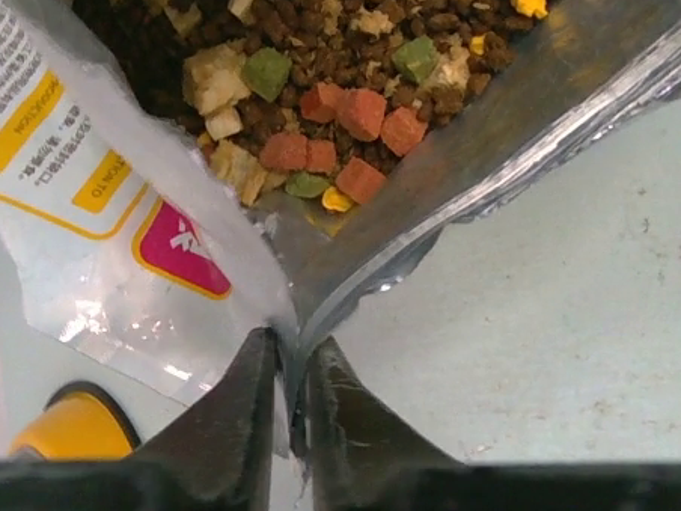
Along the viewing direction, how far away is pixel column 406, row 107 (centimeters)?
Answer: about 20.6 centimeters
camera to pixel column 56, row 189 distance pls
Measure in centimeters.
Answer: about 17.6 centimeters
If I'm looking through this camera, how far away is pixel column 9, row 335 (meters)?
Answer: about 0.580 meters
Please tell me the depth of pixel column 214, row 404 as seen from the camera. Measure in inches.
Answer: about 3.8 inches
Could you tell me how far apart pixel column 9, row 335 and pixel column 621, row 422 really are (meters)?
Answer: about 0.544 meters
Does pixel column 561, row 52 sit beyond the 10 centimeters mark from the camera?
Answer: yes
